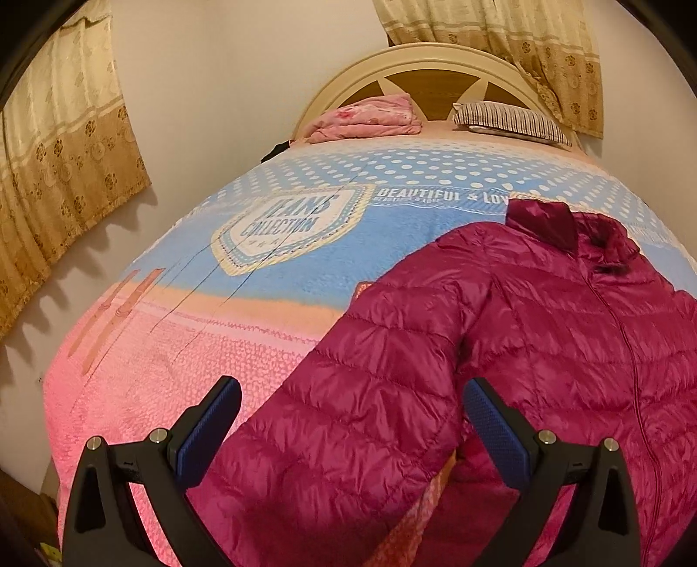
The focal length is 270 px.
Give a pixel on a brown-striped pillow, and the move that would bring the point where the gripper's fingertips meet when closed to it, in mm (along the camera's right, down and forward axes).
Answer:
(510, 120), offset (766, -895, 772)

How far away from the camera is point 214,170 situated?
5.102ft

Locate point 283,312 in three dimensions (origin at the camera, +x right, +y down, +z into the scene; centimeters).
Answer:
(-7.8, 1.5, 30.4)

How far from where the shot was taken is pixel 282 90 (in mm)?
1391

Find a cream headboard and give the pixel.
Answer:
(436, 66)

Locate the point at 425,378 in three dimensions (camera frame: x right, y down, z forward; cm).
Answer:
(5.4, 5.7, 18.2)

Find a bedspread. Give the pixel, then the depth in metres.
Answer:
(283, 271), 0.365 metres

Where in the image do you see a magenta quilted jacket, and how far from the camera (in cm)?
(545, 349), 16.8 cm

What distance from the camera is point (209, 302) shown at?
0.340 m

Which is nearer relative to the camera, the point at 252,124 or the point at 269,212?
the point at 269,212

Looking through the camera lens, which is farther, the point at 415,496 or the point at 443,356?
the point at 443,356

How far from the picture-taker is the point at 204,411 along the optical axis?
0.077 metres

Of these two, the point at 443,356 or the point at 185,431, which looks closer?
the point at 185,431

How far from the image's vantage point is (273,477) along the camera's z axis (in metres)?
0.153

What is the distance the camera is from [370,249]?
1.200 feet

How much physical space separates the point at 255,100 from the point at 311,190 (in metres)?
1.612

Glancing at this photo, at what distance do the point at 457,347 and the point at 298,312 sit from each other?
6.98 inches

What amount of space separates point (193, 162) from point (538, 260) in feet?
6.175

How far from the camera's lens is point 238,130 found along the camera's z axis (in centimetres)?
165.2

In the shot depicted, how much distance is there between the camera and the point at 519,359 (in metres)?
0.168

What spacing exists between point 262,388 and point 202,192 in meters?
1.772
